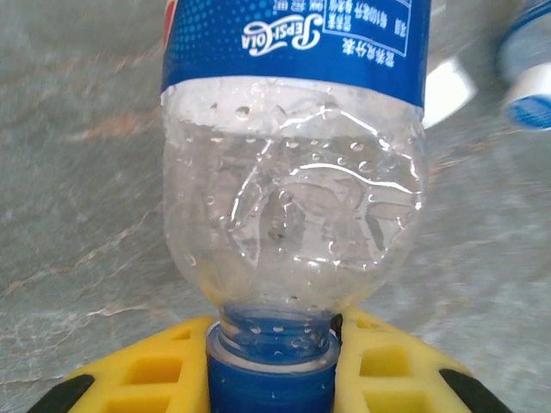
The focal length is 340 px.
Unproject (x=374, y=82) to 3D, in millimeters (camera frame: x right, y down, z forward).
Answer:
(19, -23, 61)

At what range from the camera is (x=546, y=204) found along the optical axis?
21.5 centimetres

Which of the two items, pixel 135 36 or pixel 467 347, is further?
pixel 467 347

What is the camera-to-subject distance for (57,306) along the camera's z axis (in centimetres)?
14.1

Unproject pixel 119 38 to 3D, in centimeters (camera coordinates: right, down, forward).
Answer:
(-7.3, -8.1, 16.1)

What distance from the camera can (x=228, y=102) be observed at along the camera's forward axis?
0.060 meters

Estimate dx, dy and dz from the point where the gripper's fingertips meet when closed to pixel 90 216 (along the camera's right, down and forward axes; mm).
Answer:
(-81, -31, 55)

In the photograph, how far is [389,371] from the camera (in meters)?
0.068

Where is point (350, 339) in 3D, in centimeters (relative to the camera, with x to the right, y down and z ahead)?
(1.7, 2.9, 7.4)

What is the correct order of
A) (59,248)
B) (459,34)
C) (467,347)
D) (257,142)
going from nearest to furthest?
1. (257,142)
2. (59,248)
3. (467,347)
4. (459,34)

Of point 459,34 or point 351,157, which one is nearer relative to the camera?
point 351,157

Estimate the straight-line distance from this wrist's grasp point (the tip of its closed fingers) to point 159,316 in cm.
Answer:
7.8

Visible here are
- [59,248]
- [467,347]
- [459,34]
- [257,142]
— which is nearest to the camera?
[257,142]

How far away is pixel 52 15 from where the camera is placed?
0.509 feet

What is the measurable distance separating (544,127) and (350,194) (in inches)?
7.25

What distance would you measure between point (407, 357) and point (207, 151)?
0.182ft

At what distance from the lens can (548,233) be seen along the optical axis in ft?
0.696

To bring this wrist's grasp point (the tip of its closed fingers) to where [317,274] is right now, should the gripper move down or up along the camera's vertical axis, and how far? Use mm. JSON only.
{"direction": "up", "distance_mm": 23}

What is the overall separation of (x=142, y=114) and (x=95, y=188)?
0.041 m

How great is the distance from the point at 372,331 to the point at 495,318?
6.37 inches

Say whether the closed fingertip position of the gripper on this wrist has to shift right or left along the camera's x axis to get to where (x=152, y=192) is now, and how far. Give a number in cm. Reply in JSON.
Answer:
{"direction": "left", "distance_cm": 5.6}

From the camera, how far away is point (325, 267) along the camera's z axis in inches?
2.40

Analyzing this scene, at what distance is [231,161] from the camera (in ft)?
0.198

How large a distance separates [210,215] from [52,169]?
0.122 meters

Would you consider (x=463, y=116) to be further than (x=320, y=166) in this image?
Yes

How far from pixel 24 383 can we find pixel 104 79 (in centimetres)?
13.4

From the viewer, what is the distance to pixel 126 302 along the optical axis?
148 millimetres
